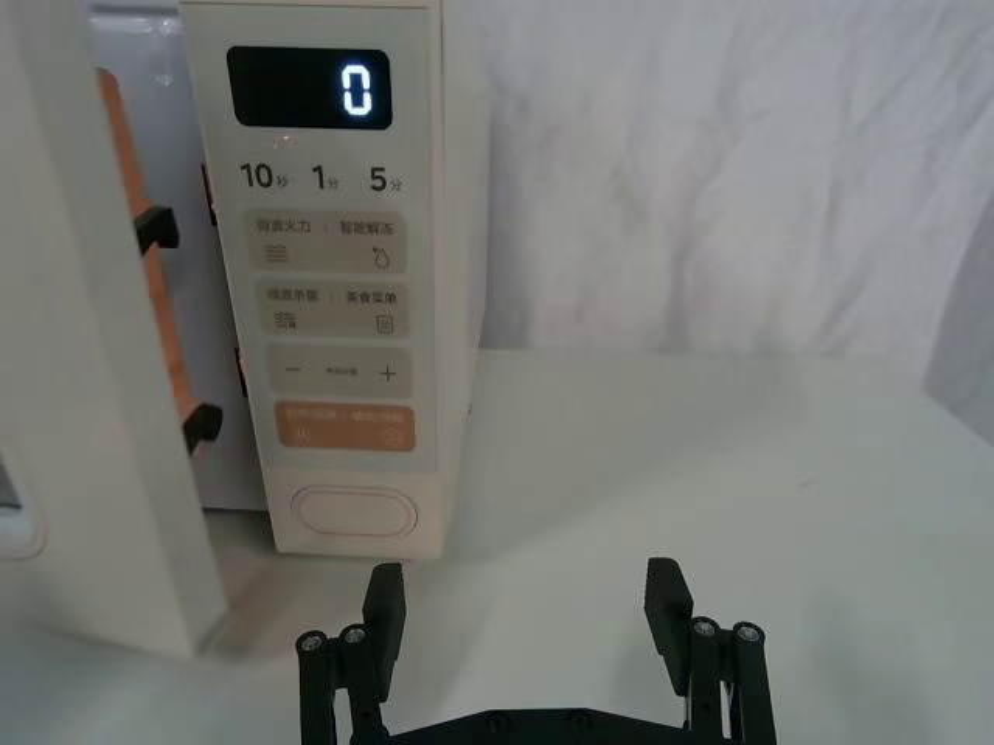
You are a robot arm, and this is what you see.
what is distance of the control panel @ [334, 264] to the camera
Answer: Roughly 8.9 in.
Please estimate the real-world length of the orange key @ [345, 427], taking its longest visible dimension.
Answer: 2.3 in or so.
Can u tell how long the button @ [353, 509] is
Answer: Approximately 2.3 in.
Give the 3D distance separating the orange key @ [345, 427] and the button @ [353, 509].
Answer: 1.8 in or so.
